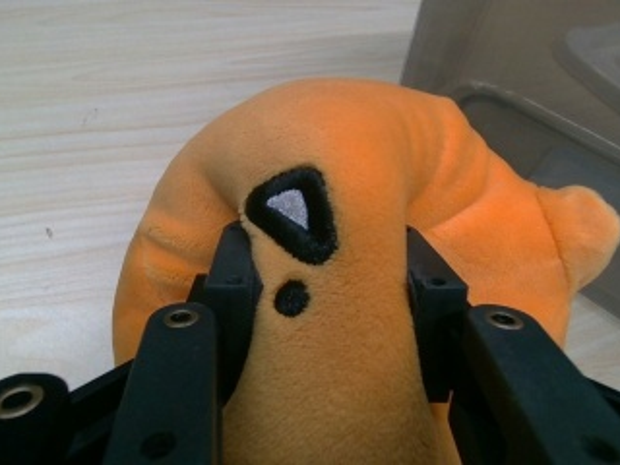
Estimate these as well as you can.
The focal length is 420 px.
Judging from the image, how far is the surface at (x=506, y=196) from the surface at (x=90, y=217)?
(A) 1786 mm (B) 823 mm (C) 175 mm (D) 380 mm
C
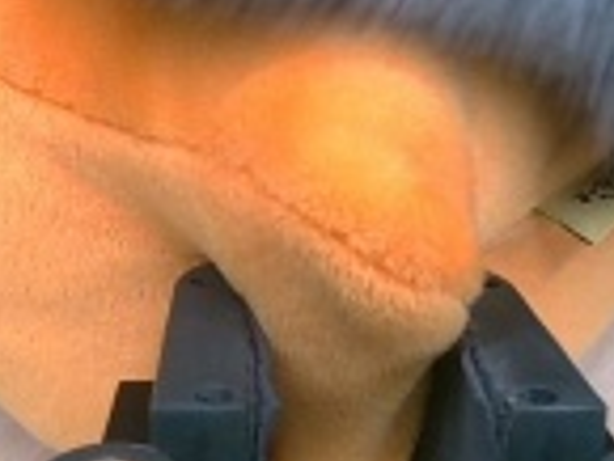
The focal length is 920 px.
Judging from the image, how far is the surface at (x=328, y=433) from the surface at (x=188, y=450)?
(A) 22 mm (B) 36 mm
A
